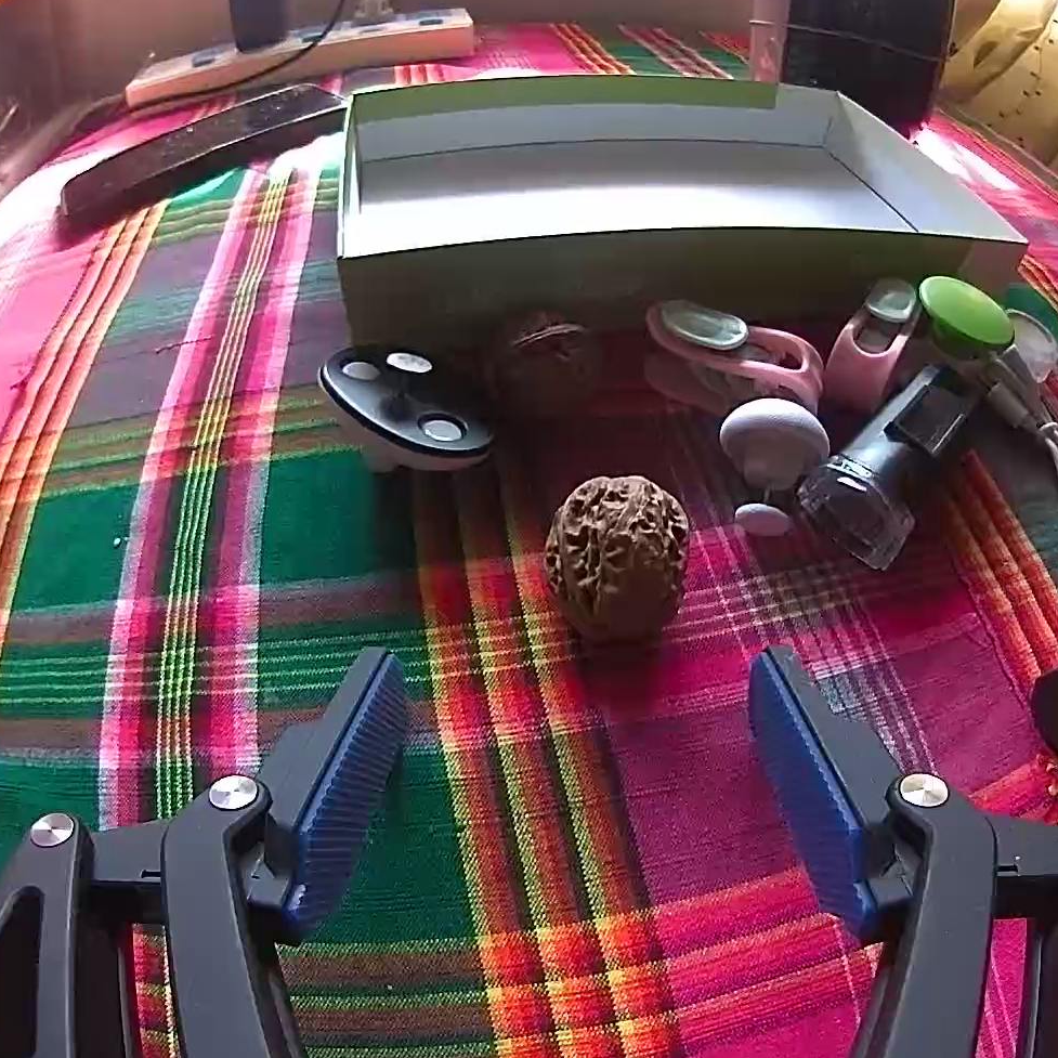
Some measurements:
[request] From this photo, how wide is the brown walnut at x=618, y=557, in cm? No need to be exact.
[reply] It measures about 3 centimetres.
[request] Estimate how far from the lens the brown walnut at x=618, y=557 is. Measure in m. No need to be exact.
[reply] 0.11 metres.
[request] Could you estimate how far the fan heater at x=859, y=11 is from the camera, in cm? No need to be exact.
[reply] The depth is 27 centimetres.
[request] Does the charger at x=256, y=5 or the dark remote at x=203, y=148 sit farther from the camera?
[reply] The charger, by depth.
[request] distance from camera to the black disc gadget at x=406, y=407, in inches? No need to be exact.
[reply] 6 inches, roughly.
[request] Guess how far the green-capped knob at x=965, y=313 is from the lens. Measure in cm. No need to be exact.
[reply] Maybe 17 centimetres.
